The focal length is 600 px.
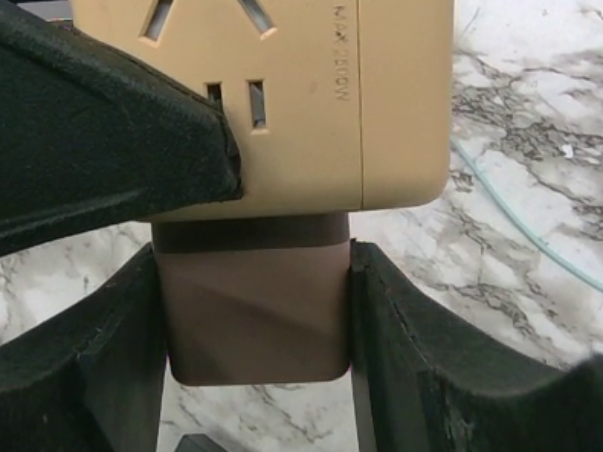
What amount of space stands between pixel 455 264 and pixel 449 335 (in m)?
0.25

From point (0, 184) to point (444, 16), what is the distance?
70 mm

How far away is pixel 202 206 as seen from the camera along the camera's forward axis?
0.325 ft

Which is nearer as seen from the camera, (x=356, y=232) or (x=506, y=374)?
(x=506, y=374)

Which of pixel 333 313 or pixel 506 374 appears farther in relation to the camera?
pixel 333 313

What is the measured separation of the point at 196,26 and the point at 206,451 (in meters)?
0.27

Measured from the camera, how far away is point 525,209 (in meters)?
0.33

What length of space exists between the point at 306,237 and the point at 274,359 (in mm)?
28

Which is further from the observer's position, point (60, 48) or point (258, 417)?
point (258, 417)

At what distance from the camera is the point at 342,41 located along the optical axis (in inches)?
3.48

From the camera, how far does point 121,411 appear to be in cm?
9.6

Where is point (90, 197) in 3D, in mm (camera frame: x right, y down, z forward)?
(-30, -4, 86)

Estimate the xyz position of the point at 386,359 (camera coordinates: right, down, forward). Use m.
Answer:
(0.014, 0.021, 0.099)

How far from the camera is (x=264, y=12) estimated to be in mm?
87

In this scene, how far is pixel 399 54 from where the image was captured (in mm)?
89

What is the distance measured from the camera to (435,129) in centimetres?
9.4

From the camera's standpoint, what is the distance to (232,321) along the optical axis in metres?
0.12

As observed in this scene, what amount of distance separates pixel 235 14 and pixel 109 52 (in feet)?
0.06

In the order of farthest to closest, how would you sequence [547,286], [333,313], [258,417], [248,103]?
[258,417] > [547,286] > [333,313] > [248,103]

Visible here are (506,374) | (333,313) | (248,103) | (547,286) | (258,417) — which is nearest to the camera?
(506,374)

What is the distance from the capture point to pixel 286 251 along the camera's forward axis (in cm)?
11.9

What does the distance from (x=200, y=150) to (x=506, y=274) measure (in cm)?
26.6

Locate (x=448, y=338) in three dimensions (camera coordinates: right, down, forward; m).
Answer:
(0.021, 0.016, 0.088)
